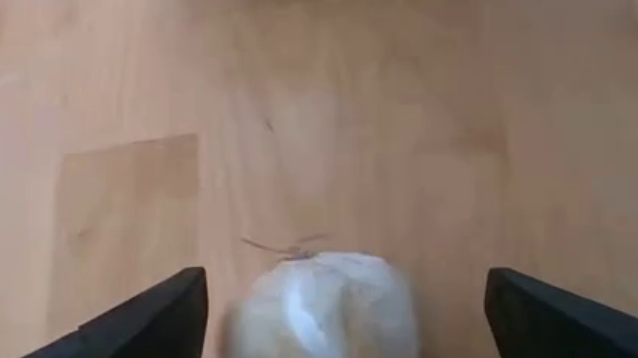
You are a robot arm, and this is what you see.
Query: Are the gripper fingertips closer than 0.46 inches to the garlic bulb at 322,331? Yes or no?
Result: No
